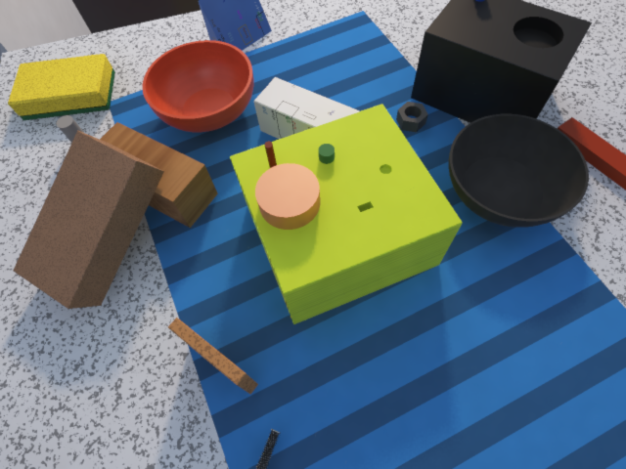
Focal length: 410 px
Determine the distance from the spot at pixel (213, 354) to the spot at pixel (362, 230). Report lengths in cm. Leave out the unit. 12.8
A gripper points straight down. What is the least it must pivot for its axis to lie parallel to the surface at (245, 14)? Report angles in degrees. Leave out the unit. 26
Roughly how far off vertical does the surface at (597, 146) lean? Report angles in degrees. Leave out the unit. 90
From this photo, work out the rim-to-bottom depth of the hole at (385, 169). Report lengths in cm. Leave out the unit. 0.3
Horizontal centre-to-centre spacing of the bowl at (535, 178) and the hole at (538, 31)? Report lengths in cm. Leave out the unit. 11.5
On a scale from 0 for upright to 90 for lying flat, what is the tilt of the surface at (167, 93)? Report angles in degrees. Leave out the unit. 41
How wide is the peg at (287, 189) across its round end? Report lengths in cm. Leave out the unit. 4.4
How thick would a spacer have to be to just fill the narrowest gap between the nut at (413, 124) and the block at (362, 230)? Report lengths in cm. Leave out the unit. 4.5
